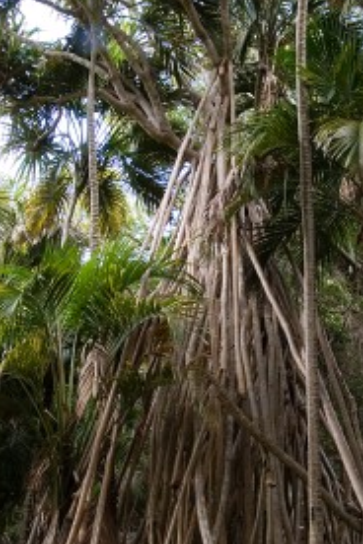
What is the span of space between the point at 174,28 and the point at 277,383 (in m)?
3.77

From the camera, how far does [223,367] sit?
5448 mm

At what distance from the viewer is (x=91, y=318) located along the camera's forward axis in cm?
478

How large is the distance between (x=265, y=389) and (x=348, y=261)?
4.71 ft

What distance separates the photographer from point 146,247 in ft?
20.2

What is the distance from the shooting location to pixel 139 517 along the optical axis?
571cm

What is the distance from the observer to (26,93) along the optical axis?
8.65 metres

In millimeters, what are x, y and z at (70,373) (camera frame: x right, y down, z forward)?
(-668, 614, 5032)

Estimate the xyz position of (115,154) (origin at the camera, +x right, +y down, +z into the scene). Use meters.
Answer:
(-0.69, -1.23, 8.80)

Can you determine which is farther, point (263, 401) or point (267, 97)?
point (267, 97)

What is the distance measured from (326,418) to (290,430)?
62 cm

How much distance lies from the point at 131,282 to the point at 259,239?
127 cm

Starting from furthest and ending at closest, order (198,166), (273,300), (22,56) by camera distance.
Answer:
(22,56) > (198,166) > (273,300)

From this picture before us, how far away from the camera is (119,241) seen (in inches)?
200

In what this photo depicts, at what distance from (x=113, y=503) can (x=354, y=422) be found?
171 cm

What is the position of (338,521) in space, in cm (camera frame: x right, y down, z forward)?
(106, 168, 548)

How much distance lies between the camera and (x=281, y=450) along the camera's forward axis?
5.03m

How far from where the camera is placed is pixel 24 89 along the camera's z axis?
8.63 m

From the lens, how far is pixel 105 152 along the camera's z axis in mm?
8833

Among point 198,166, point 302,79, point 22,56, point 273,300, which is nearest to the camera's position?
point 302,79

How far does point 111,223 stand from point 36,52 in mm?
2216

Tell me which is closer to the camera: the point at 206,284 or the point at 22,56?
the point at 206,284

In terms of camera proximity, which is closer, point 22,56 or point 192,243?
point 192,243
